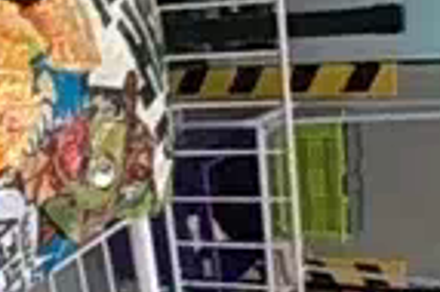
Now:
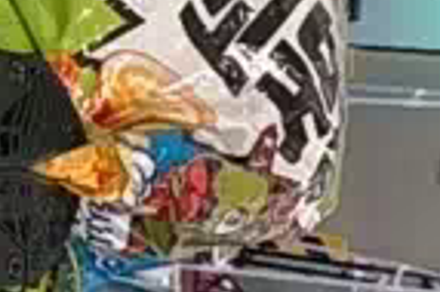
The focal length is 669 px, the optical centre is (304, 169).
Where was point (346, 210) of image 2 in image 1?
[400, 232]
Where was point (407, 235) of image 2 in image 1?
out of view
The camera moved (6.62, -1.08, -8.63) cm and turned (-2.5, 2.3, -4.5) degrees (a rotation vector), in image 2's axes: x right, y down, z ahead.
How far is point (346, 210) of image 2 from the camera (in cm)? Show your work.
In image 1: (400, 232)
Lens distortion: small
Without the rotation = (400, 232) rotated by (2.5, -2.3, 4.5) degrees = (368, 209)
Parallax in x = 368 − 346 = 22 px
Pixels from centre = 368 − 304 = 64 px
Depth = (focal length × move right − pixels from centre × move ahead) ÷ parallax = (669 × 6.62 − 64 × (-8.63)) ÷ 22 = (4428.78 − (-552.32)) ÷ 22 = 4981.1 ÷ 22 = 226.4 cm
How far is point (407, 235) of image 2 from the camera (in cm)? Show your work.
In image 1: out of view, so can't triangulate
Estimated depth ≈ 221.2 cm
